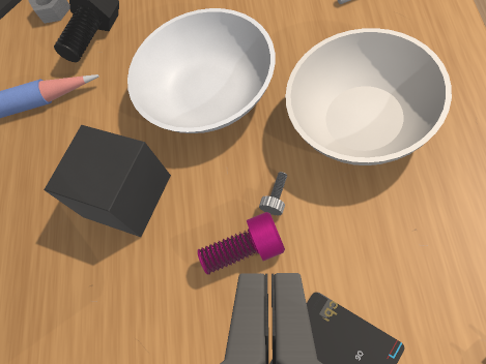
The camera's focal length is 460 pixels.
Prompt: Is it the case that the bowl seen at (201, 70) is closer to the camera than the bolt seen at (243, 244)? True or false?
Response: False.

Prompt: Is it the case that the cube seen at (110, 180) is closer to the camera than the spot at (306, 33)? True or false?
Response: True.

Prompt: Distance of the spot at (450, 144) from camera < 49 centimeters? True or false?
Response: True.

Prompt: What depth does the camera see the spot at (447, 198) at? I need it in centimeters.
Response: It's about 25.9 centimeters away.

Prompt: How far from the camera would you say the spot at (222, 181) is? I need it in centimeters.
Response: Somewhere near 29.2 centimeters.

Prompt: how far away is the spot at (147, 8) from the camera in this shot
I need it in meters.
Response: About 0.372 meters from the camera.

